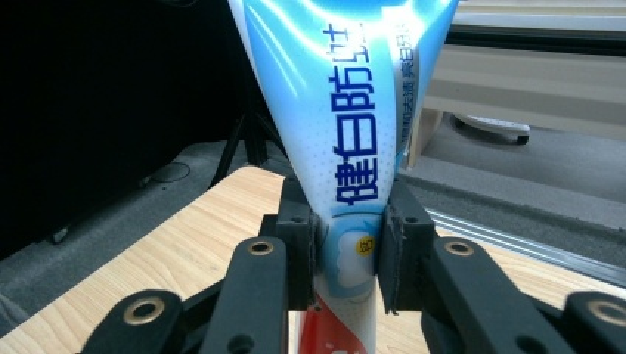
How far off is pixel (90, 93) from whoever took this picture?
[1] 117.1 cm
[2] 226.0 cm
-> 1
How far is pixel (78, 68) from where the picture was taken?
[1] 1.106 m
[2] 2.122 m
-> 1
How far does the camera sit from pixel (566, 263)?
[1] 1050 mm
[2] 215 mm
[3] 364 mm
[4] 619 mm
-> 1
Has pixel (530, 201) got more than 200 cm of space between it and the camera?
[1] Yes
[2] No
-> 2
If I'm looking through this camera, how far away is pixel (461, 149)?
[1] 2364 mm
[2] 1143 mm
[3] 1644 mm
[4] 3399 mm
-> 3
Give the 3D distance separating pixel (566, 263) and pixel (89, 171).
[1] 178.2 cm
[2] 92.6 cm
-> 1
